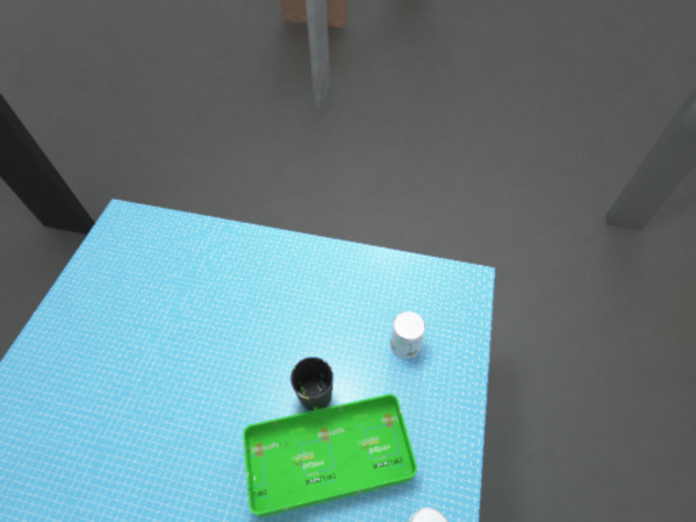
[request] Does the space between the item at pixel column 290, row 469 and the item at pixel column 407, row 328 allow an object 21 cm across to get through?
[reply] nope
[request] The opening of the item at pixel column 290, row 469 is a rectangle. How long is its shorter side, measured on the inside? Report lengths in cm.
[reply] 16
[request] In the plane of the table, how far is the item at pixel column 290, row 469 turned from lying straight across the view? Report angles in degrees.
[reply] 12
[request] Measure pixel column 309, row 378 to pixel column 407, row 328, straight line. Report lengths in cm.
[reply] 25
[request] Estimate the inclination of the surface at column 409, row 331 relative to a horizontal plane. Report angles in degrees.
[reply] 1
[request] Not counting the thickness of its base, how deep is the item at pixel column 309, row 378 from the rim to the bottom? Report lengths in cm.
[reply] 11
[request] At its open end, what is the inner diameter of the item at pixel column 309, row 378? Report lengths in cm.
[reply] 9
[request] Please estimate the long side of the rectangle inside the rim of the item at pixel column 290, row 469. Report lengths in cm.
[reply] 33
